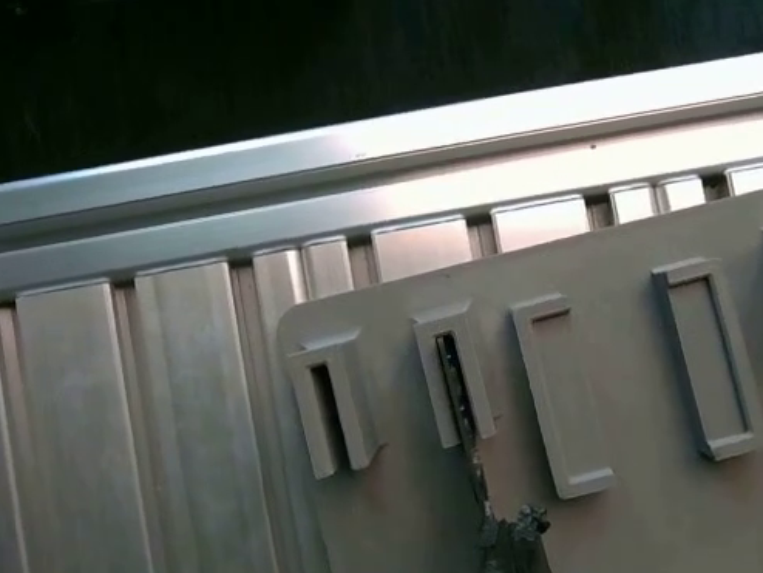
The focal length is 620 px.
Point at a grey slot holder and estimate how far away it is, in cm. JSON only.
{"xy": [692, 288], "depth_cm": 18.5}
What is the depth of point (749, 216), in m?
0.196
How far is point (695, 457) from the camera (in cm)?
19.2
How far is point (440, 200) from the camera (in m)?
0.200
